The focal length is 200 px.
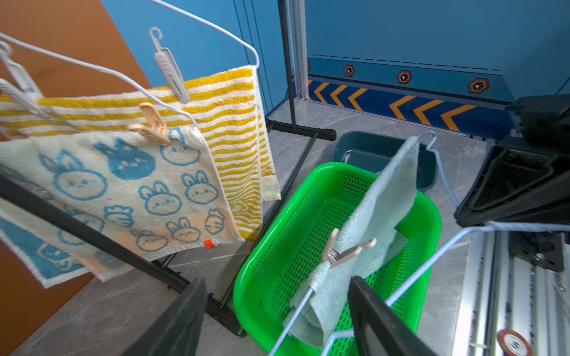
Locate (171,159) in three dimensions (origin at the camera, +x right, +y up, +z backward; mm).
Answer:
(-141, 19, -262)

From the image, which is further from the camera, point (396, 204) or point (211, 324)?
point (211, 324)

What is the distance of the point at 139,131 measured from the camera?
0.711ft

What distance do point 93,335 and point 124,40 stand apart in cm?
58.7

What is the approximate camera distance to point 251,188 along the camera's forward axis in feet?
1.43

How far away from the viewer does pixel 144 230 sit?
318 millimetres

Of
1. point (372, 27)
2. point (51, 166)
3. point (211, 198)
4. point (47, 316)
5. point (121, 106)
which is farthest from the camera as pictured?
point (372, 27)

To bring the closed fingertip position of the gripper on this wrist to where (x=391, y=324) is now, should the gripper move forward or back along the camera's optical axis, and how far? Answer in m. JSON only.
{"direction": "back", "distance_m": 0.027}

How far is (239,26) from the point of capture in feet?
2.01

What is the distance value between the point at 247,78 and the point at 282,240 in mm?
303

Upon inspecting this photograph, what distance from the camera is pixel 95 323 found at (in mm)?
440

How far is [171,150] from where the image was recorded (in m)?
0.25

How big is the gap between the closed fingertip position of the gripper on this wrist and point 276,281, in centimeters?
37.1

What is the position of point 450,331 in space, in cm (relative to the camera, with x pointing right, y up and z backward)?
(29.3, -25.1, -34.1)

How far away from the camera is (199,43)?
1.755 feet

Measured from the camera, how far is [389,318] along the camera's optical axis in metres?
0.07

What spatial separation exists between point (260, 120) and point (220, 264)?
1.121 ft

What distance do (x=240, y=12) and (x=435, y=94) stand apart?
67.4cm

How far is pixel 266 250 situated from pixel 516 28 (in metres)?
0.77

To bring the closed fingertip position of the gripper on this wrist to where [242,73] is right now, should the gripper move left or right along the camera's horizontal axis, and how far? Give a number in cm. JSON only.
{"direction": "left", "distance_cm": 4.8}

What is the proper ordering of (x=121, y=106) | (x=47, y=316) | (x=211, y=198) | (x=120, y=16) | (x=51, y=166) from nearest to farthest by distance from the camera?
(x=51, y=166)
(x=121, y=106)
(x=211, y=198)
(x=120, y=16)
(x=47, y=316)

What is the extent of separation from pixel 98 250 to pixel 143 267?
6.7 centimetres

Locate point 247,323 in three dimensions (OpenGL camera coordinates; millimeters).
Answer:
(-49, -217, -311)

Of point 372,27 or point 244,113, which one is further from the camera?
point 372,27

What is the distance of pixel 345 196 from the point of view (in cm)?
52.0

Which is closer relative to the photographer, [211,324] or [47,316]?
[211,324]

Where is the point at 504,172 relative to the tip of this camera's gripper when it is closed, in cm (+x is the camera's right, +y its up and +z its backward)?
(20.5, 5.2, -8.6)
